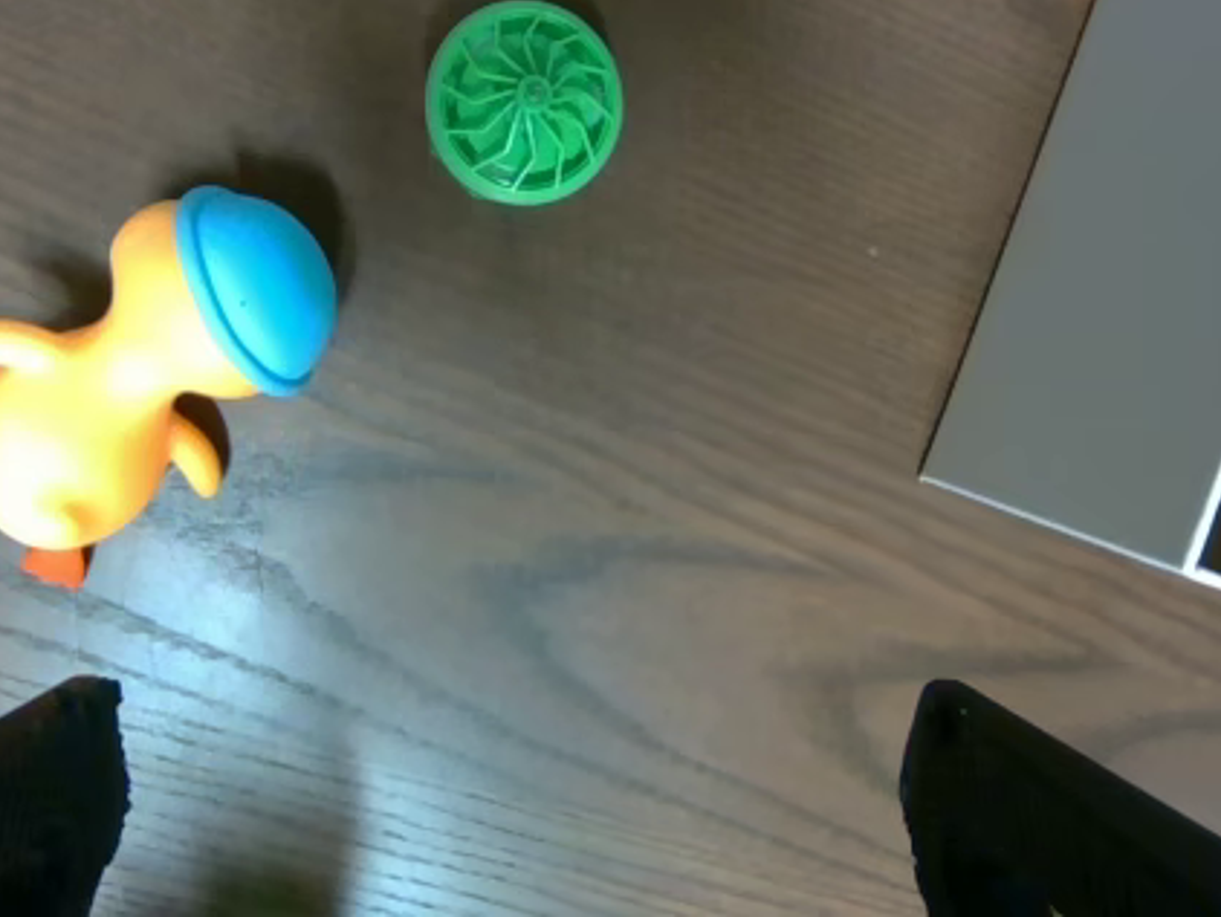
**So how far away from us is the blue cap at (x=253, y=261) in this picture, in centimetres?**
Around 21.6 centimetres.

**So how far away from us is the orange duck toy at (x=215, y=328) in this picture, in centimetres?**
Around 21.3 centimetres.

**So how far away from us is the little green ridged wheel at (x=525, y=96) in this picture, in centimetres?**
Around 23.8 centimetres.

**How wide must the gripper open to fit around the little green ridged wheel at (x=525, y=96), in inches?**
Around 2.0 inches.

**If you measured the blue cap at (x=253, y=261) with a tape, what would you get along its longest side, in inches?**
Around 2.0 inches.

